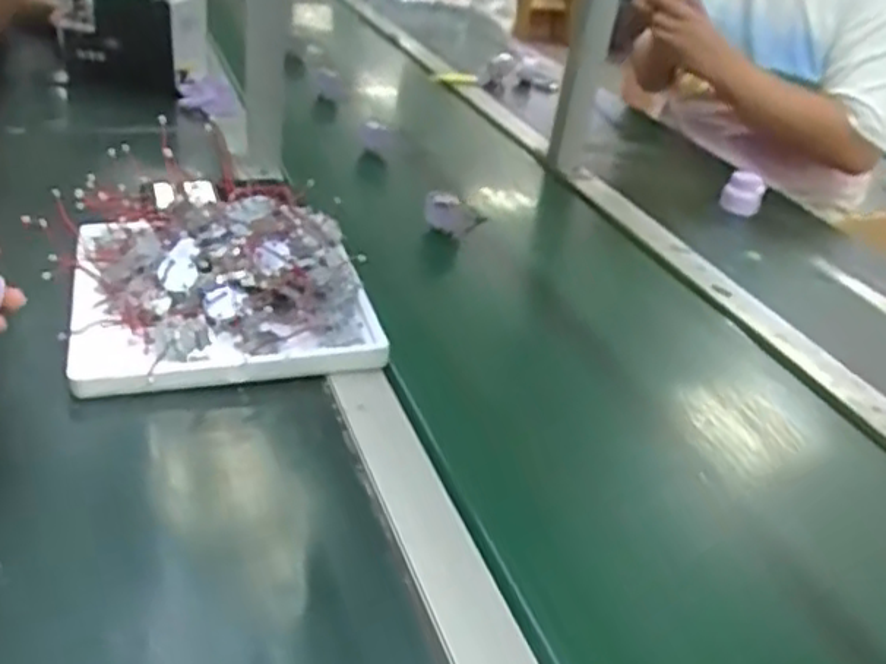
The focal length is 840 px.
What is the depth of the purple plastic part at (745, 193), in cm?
118.4
